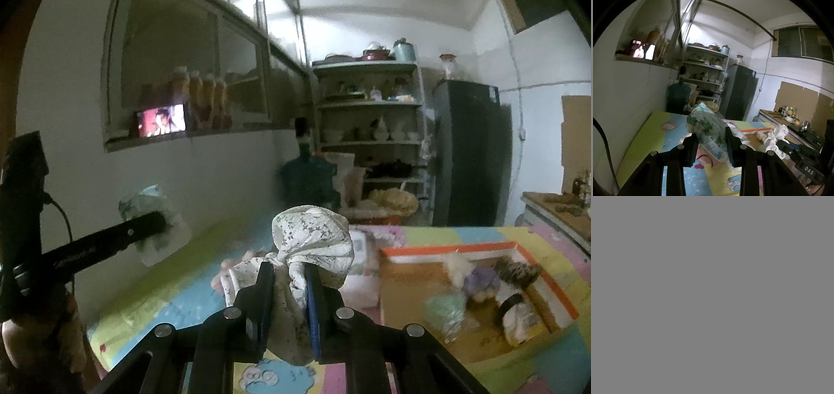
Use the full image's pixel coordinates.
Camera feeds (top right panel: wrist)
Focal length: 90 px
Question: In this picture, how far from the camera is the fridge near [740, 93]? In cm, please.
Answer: 214.4

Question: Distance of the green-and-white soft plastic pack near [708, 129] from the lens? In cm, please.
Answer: 9.6

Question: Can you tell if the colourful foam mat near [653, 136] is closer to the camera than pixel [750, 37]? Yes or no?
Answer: yes

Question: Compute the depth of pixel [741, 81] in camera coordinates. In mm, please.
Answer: 2022

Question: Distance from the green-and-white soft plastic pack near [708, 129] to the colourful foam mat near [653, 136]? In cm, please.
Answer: 30.2

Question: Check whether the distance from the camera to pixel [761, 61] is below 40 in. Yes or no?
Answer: no

